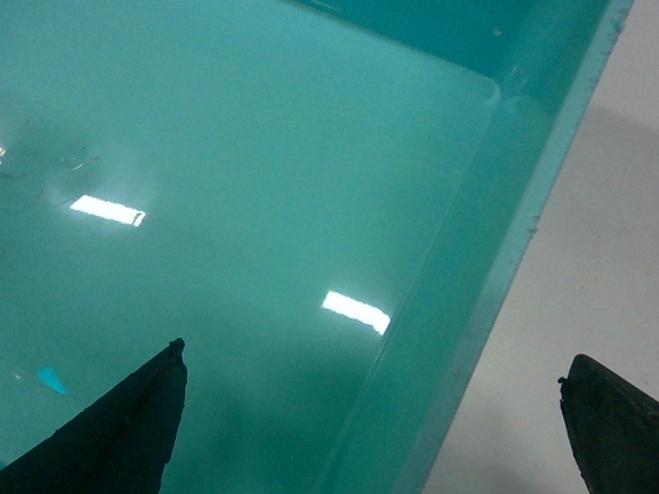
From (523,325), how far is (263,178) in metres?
0.116

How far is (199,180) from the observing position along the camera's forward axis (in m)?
0.187

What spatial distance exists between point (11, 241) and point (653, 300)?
252 millimetres

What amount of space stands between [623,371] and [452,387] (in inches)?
4.75

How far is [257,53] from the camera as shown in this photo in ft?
0.666

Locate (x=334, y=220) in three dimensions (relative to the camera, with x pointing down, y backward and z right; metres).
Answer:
(-0.010, -0.181, 0.002)

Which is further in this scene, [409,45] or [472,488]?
[409,45]

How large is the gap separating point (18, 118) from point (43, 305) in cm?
8.6

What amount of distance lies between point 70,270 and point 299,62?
128mm

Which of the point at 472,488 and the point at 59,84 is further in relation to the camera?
the point at 59,84

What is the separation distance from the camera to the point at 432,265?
16.5 cm

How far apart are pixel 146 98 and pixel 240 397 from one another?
13.2 cm

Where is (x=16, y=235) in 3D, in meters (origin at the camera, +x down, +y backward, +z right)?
(-0.005, -0.185, -0.126)

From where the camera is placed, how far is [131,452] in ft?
0.255

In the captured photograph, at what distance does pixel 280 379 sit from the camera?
0.165 m

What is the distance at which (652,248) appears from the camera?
178mm

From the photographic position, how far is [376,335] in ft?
0.551

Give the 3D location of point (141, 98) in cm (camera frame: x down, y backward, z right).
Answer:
(-6.4, -20.0, -8.1)

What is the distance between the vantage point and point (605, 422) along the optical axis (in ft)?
0.275

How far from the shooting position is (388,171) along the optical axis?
186 mm
